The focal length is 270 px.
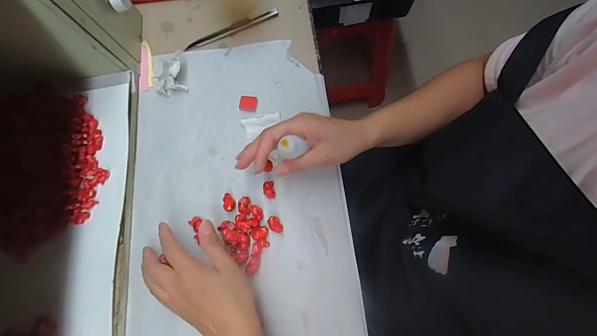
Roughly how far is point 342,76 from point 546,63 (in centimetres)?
85.2

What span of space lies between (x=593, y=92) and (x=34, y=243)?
0.54 meters

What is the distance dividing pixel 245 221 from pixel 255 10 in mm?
310

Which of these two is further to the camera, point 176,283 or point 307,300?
point 307,300

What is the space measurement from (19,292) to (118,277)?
0.11 m

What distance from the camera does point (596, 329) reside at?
15.7 cm

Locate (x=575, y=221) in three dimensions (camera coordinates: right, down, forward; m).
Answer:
(0.178, 0.034, 0.176)

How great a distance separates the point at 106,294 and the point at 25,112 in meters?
0.26

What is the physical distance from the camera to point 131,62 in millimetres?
372

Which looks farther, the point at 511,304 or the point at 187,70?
the point at 187,70

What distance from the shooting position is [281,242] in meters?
0.32

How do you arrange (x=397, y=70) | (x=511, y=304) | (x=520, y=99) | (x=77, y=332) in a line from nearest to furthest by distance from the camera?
1. (x=511, y=304)
2. (x=520, y=99)
3. (x=77, y=332)
4. (x=397, y=70)

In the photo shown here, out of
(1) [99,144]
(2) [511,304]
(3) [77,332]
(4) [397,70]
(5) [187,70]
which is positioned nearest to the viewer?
(2) [511,304]

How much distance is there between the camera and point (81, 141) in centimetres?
33.9

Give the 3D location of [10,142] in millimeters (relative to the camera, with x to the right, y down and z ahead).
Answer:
(-360, -32, 343)

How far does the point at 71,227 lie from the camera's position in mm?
319

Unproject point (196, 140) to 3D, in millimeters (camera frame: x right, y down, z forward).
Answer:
(-134, -36, 360)

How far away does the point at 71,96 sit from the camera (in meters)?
0.36

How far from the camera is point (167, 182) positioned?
1.143ft

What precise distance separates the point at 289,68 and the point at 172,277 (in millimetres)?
286

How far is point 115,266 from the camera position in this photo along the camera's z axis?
12.00 inches

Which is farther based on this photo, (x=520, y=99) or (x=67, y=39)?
(x=67, y=39)

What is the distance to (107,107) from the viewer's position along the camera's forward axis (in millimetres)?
352
